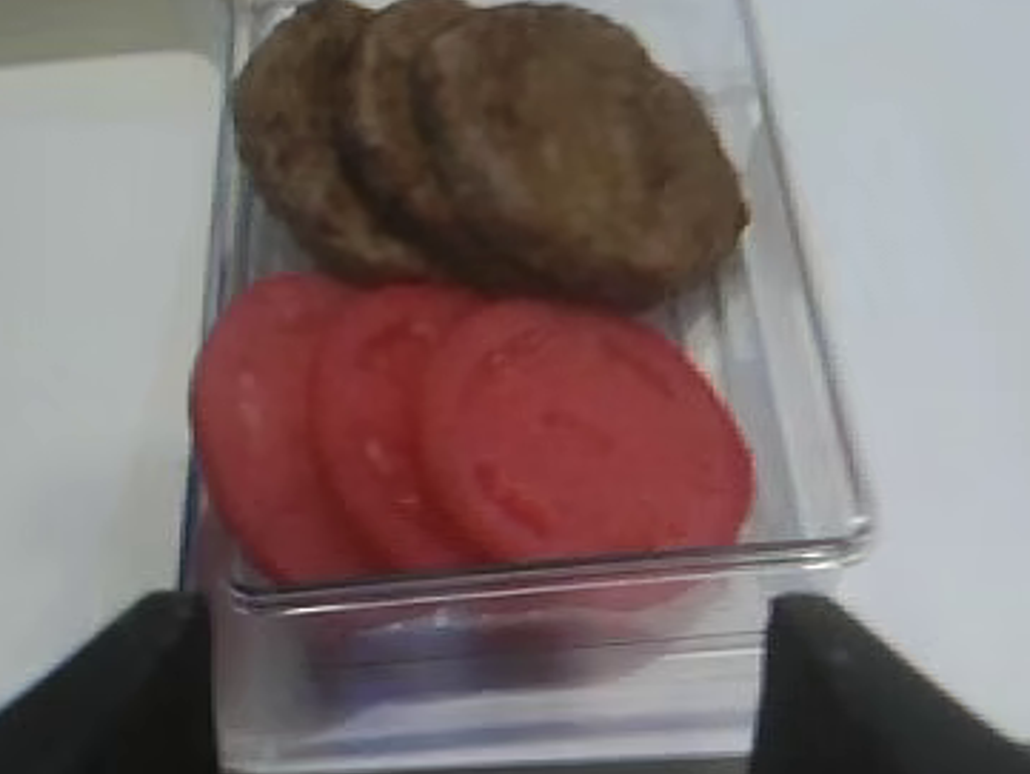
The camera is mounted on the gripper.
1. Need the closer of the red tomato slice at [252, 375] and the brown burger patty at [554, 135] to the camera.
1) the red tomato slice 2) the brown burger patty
1) the red tomato slice
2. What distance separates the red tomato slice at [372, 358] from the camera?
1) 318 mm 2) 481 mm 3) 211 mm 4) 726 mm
1) 318 mm
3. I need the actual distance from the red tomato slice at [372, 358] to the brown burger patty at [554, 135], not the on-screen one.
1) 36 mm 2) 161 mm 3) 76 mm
3) 76 mm
